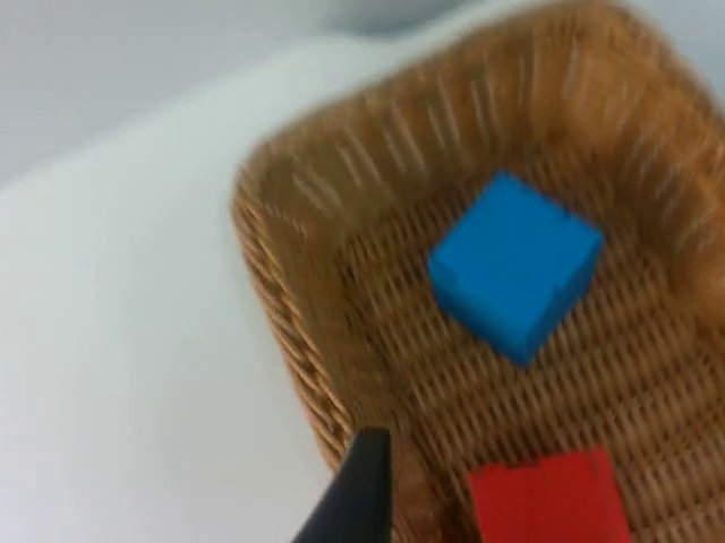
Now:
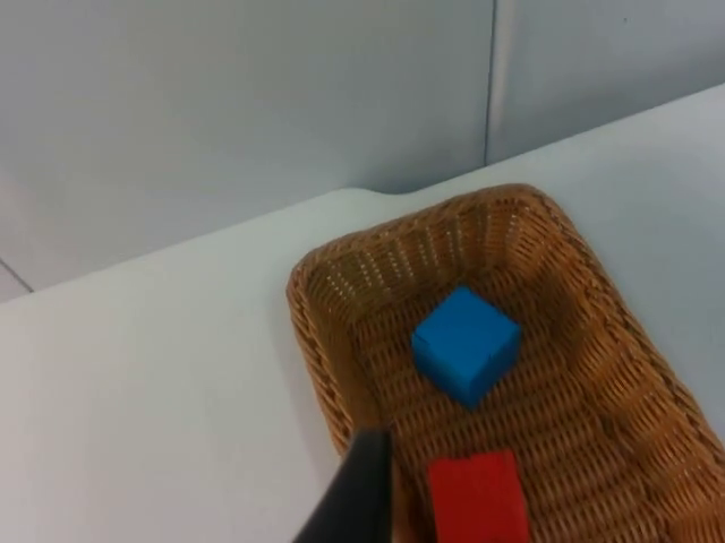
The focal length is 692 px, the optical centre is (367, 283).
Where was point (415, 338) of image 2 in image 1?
[434, 265]
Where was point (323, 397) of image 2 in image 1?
[298, 376]
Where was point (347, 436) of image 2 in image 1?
[338, 437]
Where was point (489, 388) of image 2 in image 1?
[552, 329]
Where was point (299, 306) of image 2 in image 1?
[251, 229]
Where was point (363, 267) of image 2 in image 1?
[345, 156]
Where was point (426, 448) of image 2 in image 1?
[461, 427]
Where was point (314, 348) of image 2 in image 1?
[278, 297]
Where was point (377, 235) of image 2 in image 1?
[363, 103]
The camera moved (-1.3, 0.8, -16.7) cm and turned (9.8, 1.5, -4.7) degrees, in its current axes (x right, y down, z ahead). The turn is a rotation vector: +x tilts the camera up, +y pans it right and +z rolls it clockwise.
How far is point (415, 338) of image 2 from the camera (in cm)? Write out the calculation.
Same point in image 1: (434, 265)
Lens distortion: small
With the camera's turn undone = (434, 265) rotated by (-9.8, -1.5, 4.7) degrees = (413, 389)
Shift in y = 389 - 338 = 51 px
Pixels from centre = 389 - 283 = 106 px
Depth = (focal length * move down - pixels from centre * move ahead) / shift = (692 * 0.8 - 106 * (-16.7)) / 51 = (553.6 - (-1770.2)) / 51 = 2323.8 / 51 = 45.6 cm
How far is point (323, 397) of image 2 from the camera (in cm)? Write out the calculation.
Same point in image 1: (298, 376)
Lens distortion: small
With the camera's turn undone = (298, 376) rotated by (-9.8, -1.5, 4.7) degrees = (264, 494)
Shift in y = 494 - 397 = 97 px
Pixels from centre = 494 - 283 = 211 px
Depth = (focal length * move down - pixels from centre * move ahead) / shift = (692 * 0.8 - 211 * (-16.7)) / 97 = (553.6 - (-3523.7)) / 97 = 4077.3 / 97 = 42.0 cm
